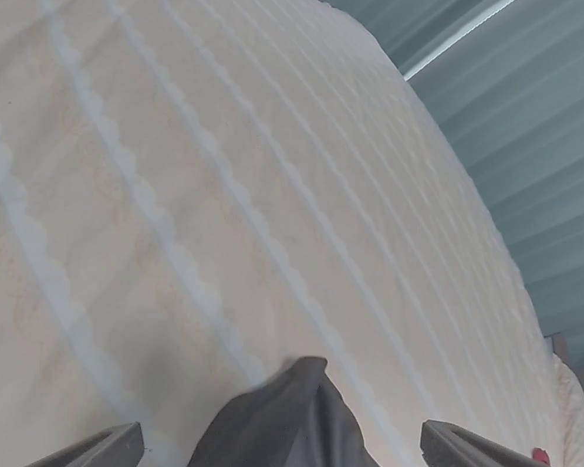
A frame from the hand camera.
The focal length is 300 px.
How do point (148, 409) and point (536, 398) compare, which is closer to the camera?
point (148, 409)

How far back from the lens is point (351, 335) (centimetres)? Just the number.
25.8

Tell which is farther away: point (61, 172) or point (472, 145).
point (472, 145)

